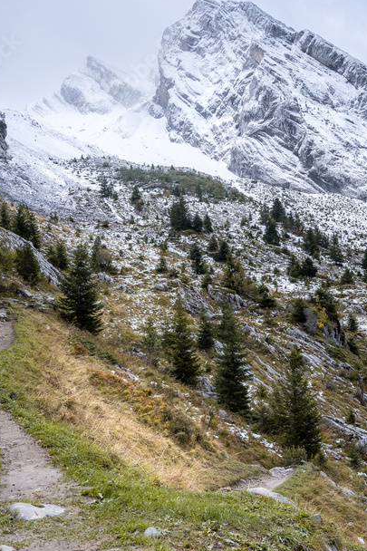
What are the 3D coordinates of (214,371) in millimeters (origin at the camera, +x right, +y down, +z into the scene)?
(2147, 6434, 26312)

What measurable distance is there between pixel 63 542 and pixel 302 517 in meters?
4.22

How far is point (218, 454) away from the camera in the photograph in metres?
15.1

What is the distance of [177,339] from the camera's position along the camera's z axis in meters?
23.5

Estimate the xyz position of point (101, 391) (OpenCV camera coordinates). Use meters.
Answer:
(-3.18, 4.51, 15.56)

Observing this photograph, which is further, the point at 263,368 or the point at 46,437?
the point at 263,368

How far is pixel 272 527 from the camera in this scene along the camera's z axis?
21.3ft

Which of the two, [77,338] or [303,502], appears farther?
[77,338]

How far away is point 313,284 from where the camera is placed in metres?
63.5

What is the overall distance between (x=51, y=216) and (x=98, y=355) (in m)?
62.3

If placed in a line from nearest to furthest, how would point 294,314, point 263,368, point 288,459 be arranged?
1. point 288,459
2. point 263,368
3. point 294,314

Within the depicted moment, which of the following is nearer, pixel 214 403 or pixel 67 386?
pixel 67 386

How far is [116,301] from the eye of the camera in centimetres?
3998

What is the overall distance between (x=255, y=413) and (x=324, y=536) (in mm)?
15786

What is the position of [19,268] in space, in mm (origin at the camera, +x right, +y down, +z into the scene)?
(-13534, -647, 32235)

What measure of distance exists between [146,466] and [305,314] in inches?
1457

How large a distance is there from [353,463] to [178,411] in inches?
452

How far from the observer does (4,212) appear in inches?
1786

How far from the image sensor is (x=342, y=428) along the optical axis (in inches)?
964

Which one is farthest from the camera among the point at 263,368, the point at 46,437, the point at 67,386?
the point at 263,368

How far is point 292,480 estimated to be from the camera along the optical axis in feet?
42.4

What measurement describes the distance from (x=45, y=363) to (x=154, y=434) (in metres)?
5.65

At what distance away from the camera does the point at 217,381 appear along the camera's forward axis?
22383 mm
